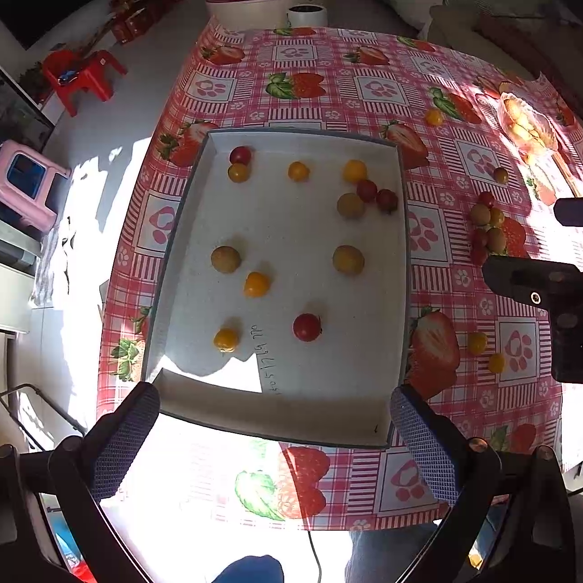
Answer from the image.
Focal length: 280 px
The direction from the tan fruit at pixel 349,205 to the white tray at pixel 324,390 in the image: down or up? Down
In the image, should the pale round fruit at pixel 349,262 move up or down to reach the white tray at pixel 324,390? Down
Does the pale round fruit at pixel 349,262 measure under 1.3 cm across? No
